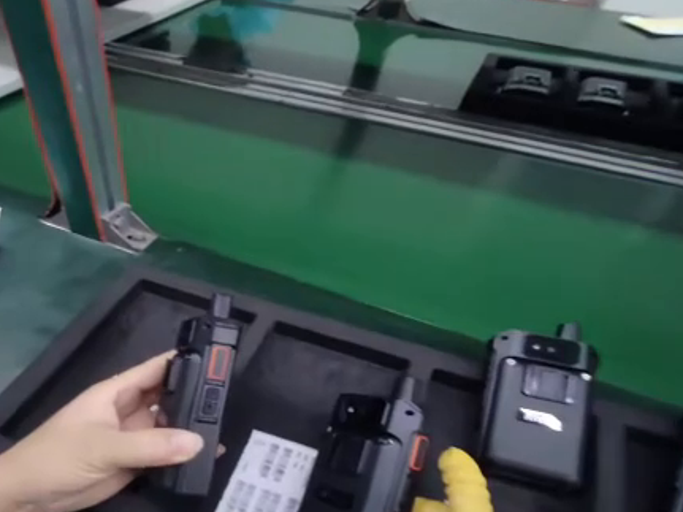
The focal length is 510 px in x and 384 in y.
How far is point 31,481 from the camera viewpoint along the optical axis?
202 millimetres

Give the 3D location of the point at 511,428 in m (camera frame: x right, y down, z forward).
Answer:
(0.100, 0.142, 0.345)

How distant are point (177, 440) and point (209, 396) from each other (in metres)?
0.031

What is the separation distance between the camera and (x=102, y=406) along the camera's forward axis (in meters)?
0.243

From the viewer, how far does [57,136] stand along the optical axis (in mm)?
361

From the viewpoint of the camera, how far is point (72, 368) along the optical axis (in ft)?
1.050

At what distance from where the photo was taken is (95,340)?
1.126ft

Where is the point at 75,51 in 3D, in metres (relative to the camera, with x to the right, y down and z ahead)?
(-0.169, -0.174, 0.311)

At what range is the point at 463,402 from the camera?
1.229ft

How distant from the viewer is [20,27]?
29.0 cm

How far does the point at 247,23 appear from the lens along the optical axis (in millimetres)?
1670

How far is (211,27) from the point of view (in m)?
1.583

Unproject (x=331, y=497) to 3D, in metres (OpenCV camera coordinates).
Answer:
(-0.005, 0.162, 0.253)
